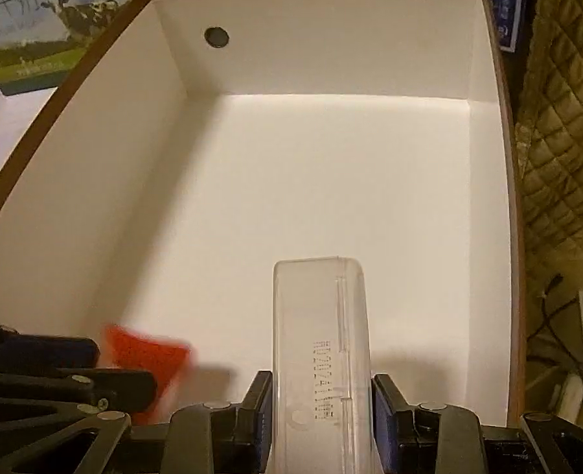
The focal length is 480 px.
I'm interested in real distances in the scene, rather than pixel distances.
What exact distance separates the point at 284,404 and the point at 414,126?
0.902ft

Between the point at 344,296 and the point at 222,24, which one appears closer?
the point at 344,296

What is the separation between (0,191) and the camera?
0.225 metres

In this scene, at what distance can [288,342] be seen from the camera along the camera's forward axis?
0.433 feet

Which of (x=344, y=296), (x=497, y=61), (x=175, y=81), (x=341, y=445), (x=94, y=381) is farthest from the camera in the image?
(x=175, y=81)

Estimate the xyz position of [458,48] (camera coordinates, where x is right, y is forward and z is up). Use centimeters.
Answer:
(11.8, 31.7, 13.8)

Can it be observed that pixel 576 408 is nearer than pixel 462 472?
No

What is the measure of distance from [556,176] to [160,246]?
44.4cm

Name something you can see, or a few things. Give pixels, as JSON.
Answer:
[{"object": "clear plastic case", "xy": [322, 378]}]

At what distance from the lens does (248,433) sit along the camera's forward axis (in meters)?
0.098

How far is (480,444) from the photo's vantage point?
75mm

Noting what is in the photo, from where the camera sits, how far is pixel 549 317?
0.563m

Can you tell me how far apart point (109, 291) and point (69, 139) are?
4.09 inches

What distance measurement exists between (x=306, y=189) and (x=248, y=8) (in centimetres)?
14.2

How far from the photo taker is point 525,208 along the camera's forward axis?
550 millimetres

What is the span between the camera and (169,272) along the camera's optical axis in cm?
31.0

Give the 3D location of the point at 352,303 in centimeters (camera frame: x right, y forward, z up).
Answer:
(1.7, 13.7, -1.9)

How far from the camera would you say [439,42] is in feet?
1.041
